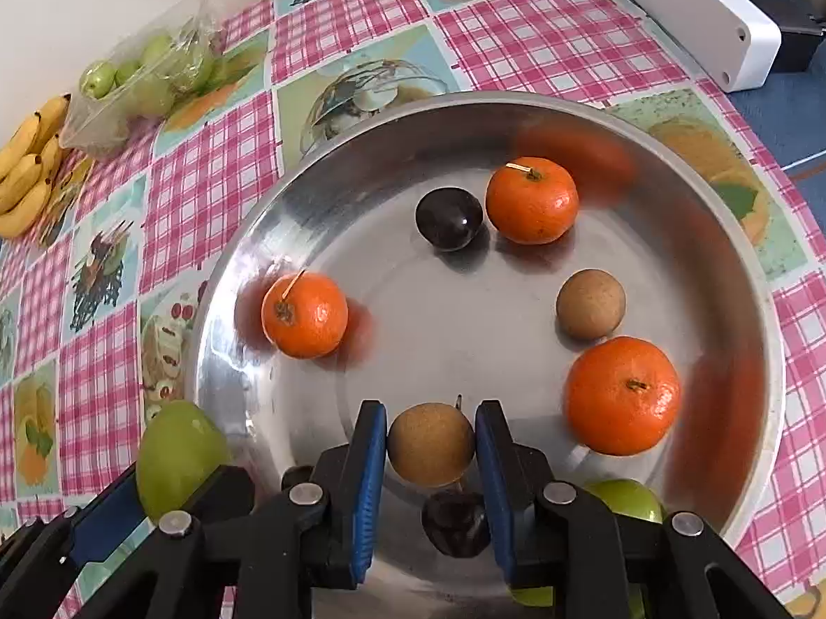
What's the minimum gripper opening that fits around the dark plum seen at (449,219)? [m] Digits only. 0.027
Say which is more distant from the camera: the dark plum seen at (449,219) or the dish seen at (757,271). dark plum
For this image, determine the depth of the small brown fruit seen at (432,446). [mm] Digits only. 108
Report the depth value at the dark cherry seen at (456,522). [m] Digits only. 0.130
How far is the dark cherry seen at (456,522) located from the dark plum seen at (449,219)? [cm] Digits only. 11.3
